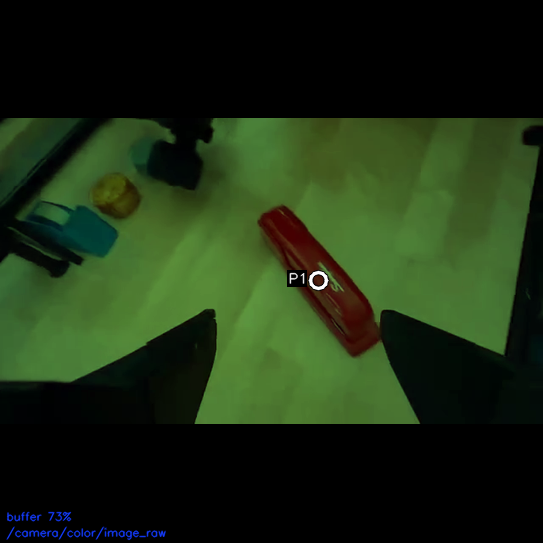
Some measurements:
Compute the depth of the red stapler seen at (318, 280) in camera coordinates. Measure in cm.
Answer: 26.2 centimetres
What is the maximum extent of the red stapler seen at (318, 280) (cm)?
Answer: 17.9 centimetres
